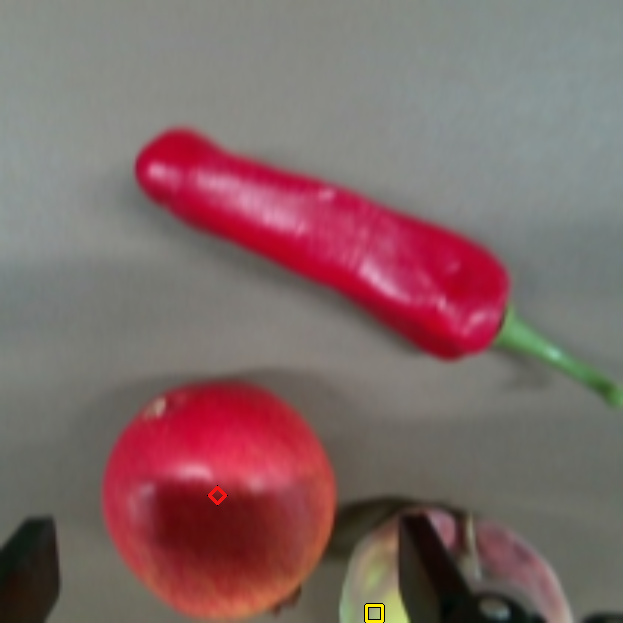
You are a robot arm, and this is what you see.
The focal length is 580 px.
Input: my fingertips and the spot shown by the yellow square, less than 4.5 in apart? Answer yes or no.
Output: Yes.
